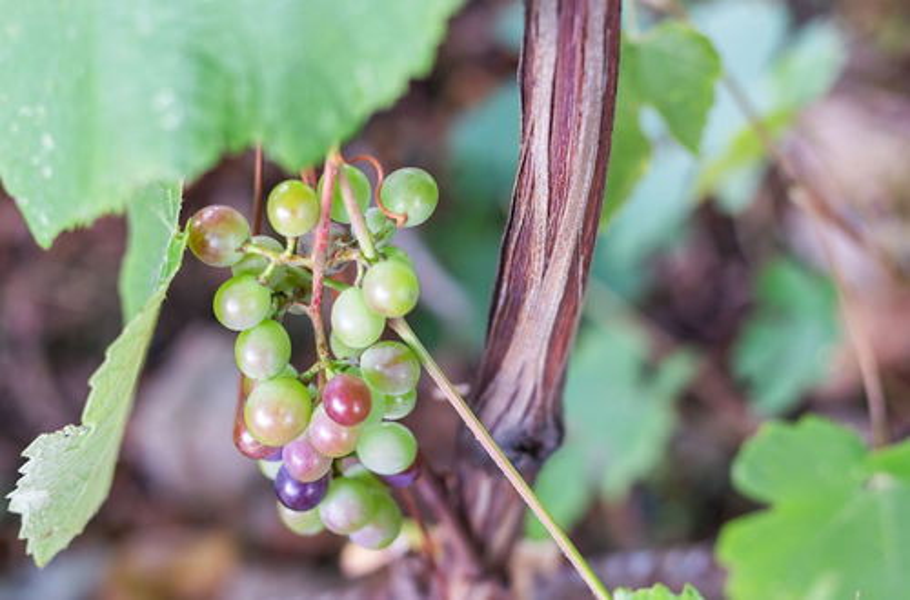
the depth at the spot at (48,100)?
0.306 meters
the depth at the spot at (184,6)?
0.285 meters
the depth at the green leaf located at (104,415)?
0.349 meters
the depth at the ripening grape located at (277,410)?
0.341 meters
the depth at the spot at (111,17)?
0.290 meters
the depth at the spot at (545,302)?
0.361 meters
